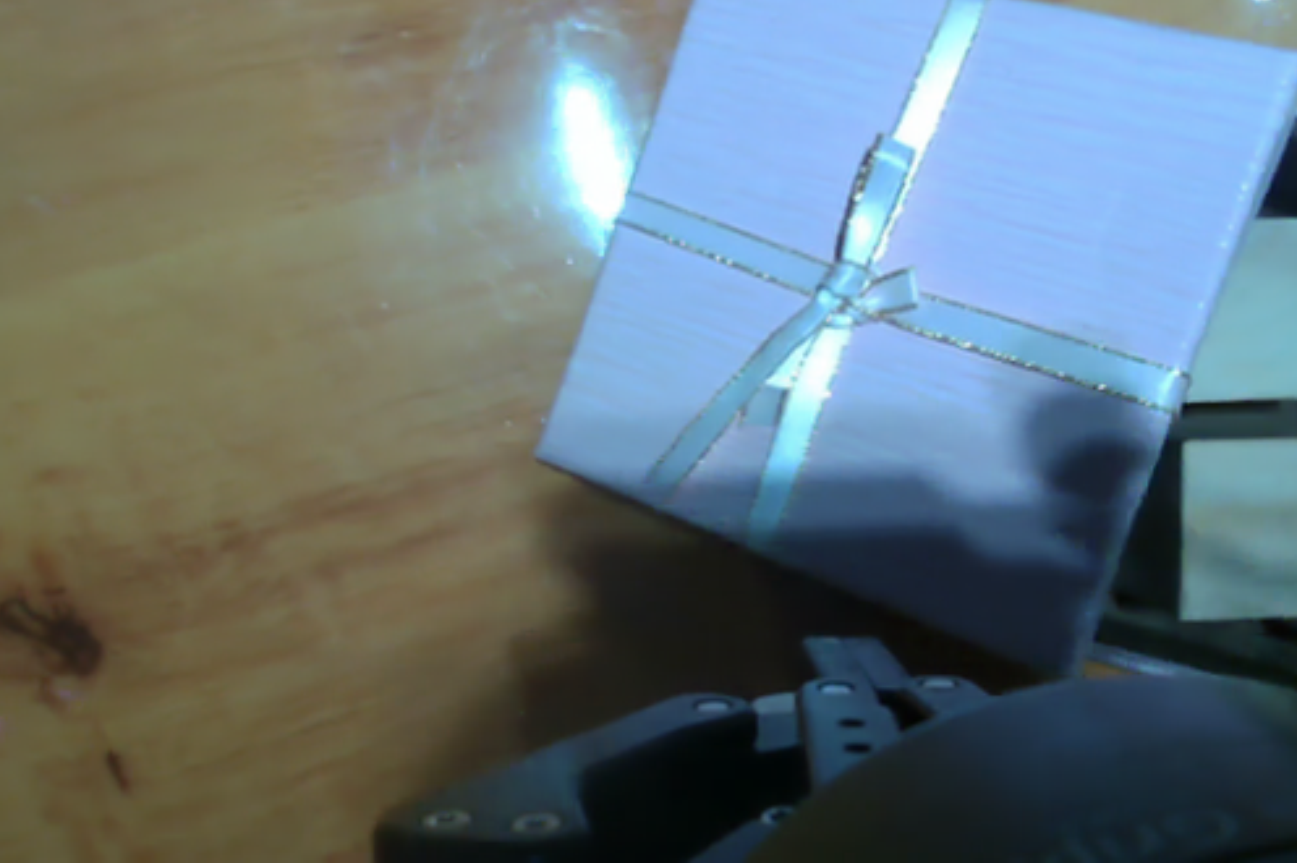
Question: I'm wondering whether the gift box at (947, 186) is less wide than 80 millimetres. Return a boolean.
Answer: False

